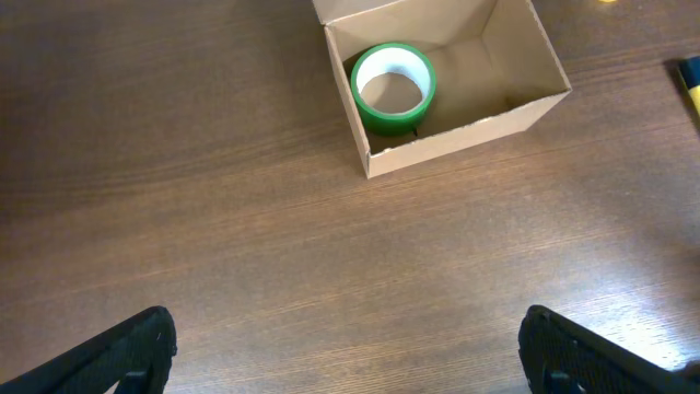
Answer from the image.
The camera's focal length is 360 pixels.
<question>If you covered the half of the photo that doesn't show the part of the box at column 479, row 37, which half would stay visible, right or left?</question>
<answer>Right</answer>
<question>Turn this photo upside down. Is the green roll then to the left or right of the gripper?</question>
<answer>Left</answer>
